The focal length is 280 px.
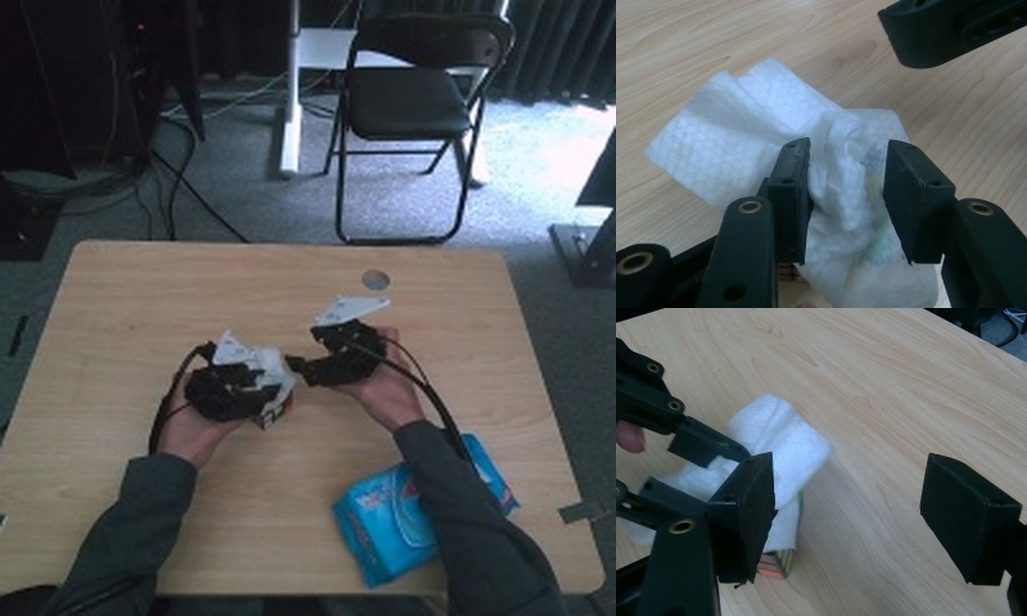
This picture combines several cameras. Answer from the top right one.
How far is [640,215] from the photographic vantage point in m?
0.16

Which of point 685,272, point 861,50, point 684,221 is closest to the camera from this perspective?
point 685,272

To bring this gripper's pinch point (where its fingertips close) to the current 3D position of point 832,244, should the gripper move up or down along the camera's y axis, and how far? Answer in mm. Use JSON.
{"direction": "down", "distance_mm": 20}

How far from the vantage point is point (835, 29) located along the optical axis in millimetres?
265

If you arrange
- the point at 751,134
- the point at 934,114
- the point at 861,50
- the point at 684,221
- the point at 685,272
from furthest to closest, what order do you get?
the point at 861,50 → the point at 934,114 → the point at 684,221 → the point at 751,134 → the point at 685,272

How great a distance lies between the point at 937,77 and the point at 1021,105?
73 millimetres

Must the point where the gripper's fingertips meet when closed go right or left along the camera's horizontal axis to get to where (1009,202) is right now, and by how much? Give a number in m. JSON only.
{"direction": "right", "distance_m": 0.116}

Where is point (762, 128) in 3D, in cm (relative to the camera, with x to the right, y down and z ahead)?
(-1.8, -0.8, 8.8)

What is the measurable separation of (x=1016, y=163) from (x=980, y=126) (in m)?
0.04

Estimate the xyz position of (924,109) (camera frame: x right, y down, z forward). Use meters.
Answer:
(0.082, -0.035, 0.221)

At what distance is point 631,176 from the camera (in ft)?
0.56

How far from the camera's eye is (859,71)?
238 mm

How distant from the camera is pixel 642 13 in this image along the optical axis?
0.25 meters

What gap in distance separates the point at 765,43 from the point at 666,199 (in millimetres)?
155

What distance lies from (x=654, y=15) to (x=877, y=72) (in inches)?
8.16

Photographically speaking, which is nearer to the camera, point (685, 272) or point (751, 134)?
point (685, 272)

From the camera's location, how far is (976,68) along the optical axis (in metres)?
0.26

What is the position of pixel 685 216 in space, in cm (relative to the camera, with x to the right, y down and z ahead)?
(-7.8, 3.6, 16.0)

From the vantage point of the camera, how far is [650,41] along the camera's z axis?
0.23 meters

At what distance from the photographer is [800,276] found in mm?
146

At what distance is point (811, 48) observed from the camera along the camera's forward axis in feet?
0.81

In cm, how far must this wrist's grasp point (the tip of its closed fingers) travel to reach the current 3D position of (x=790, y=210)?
5.0

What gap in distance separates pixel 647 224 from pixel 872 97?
176 millimetres

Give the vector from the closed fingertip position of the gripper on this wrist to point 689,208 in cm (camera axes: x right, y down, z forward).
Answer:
(-8.7, 2.4, 4.9)

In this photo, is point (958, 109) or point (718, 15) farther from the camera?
point (718, 15)

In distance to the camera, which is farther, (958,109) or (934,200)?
(958,109)

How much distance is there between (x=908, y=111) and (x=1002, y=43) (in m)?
0.15
